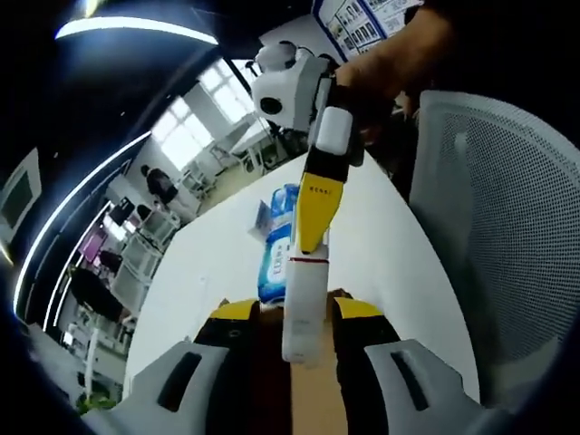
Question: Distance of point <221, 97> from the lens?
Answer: approx. 3988 mm

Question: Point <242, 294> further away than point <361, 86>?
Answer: yes

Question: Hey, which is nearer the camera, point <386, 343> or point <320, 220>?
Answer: point <386, 343>

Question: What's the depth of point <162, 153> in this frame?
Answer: approx. 4523 mm

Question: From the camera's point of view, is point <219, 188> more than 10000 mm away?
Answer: no

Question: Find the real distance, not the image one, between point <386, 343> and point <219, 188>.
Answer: approx. 4561 mm

